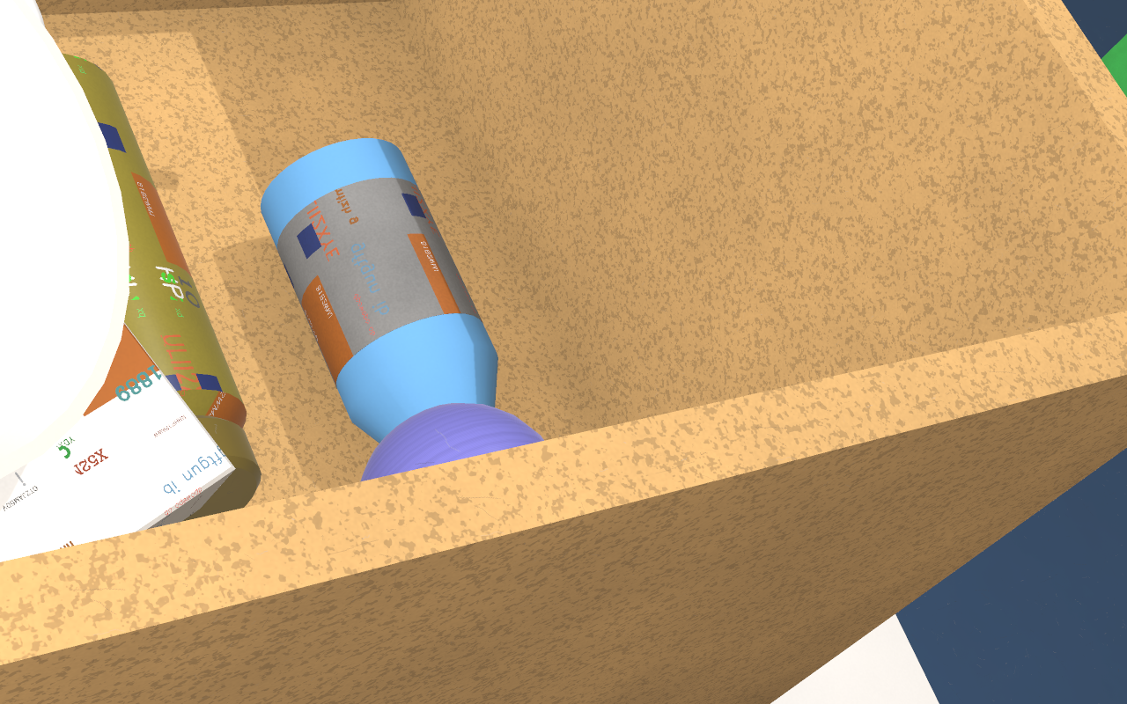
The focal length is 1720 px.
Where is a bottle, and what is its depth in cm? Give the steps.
Pixel: (378, 285)
Opposite edges: (308, 321), (451, 258)
Apparent span = √((451 − 308)² + (321 − 258)²) = 156 px
Physical span ≈ 4.7 cm
Distance = focal length × physical span / apparent span = 1720 × 4.7 / 156 = 51.8 cm
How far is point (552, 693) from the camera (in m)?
0.38
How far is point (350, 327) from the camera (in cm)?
49.9
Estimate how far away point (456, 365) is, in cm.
49.4
